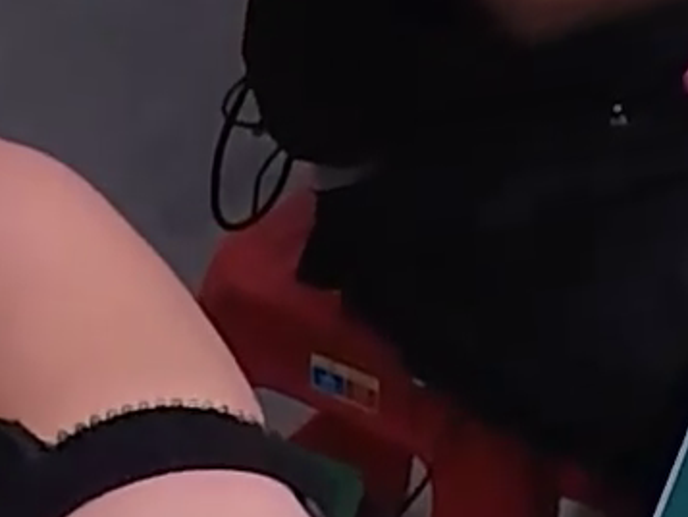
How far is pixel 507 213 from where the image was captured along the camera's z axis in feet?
2.525

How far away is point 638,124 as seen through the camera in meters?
0.754

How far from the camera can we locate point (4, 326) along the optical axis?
0.858 feet

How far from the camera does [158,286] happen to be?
0.933ft

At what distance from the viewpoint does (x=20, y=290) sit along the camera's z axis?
0.264 m

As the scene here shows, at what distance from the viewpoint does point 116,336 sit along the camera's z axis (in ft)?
0.866

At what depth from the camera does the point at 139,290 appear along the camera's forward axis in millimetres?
276
